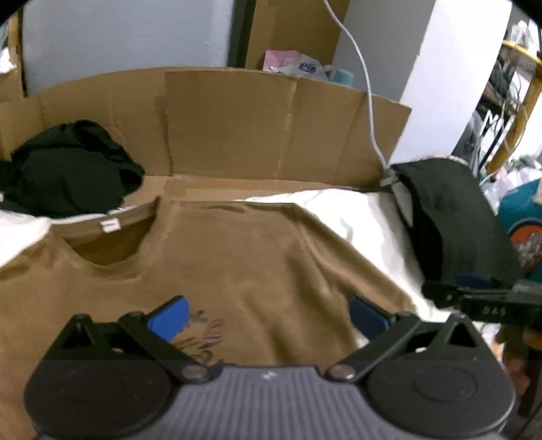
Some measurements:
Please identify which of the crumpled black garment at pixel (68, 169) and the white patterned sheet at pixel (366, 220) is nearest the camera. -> the crumpled black garment
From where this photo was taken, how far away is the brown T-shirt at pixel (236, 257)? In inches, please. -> 13.4 inches
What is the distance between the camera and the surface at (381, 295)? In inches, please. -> 13.3 inches
